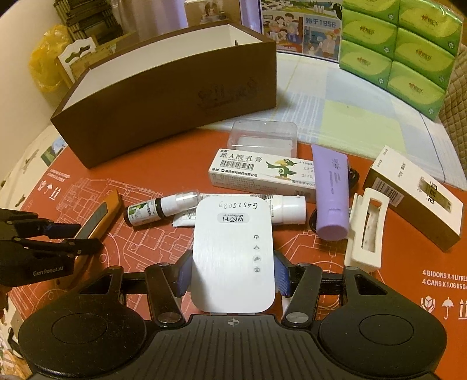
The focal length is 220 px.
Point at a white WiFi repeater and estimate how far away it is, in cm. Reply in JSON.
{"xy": [232, 269], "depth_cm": 12.5}
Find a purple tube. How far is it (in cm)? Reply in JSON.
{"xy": [331, 172], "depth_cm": 19.6}
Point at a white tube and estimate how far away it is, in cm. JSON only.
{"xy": [287, 210], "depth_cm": 19.8}
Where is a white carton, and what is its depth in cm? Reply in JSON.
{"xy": [250, 172], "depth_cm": 22.9}
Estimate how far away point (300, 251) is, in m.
0.199
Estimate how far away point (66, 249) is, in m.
0.159
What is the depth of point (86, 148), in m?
0.276
